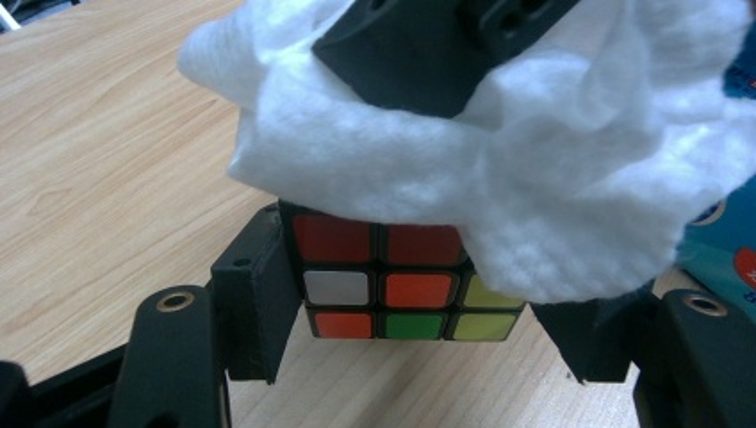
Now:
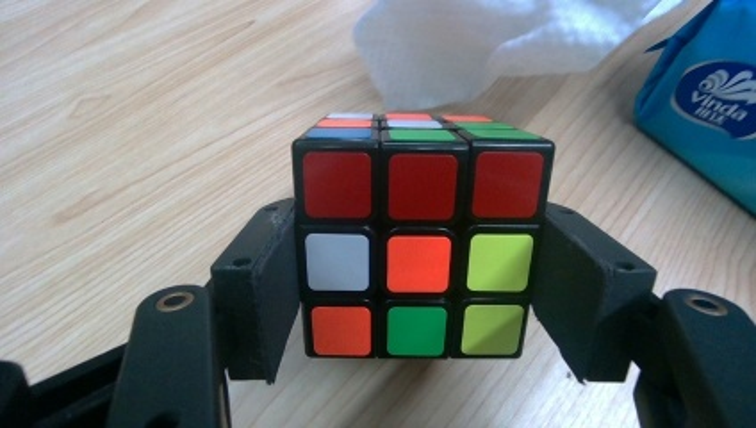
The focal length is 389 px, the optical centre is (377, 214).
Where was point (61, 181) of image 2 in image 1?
[14, 285]
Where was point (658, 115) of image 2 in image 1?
hidden
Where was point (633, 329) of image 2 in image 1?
on the gripper
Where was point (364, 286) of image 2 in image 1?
moved
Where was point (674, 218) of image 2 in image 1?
hidden
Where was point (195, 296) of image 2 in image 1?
on the gripper
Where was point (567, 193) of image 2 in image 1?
hidden
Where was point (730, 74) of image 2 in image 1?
hidden
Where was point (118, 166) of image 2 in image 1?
[73, 266]
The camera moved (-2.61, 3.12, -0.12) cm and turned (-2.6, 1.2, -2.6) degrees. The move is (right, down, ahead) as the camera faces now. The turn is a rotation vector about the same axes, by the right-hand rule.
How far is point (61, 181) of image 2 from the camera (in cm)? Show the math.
In image 1: (14, 285)
Lens distortion: small
Without the rotation = (14, 285) rotated by (2.6, -1.2, 2.6) degrees = (-2, 251)
Disparity in y = 251 - 181 = 70 px
Pixels from centre = 251 - 214 = 37 px
Depth = (focal length · move down - pixels from centre · move ahead) / disparity = (389 · 3.12 - 37 · (-0.12)) / 70 = (1213.68 - (-4.44)) / 70 = 1218.12 / 70 = 17.4 cm
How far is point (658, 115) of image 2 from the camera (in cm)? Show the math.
In image 1: hidden, so can't triangulate
Depth ≈ 17.4 cm
